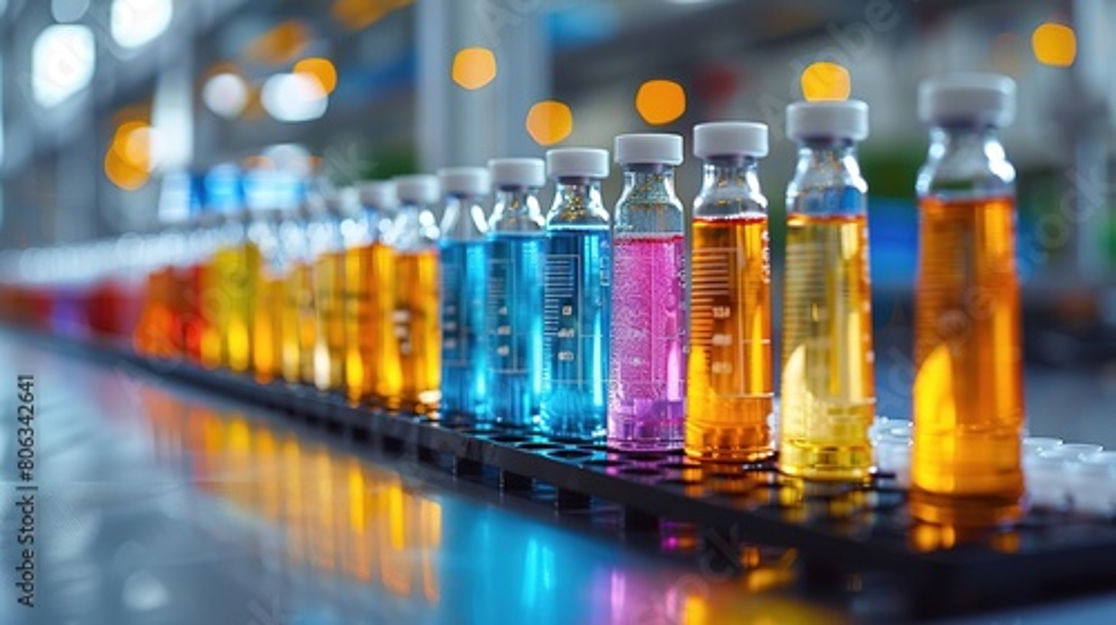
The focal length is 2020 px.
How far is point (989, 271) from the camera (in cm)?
26.1
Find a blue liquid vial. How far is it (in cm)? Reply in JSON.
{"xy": [576, 297], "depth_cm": 33.0}
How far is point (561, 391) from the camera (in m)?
0.33
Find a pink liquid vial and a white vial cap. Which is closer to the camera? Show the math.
Pink liquid vial: at (648, 300), depth ≈ 31.4 cm
White vial cap: at (967, 99), depth ≈ 25.8 cm
Compare the depths: 25.8 < 31.4
Closer: white vial cap
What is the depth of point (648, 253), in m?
0.31
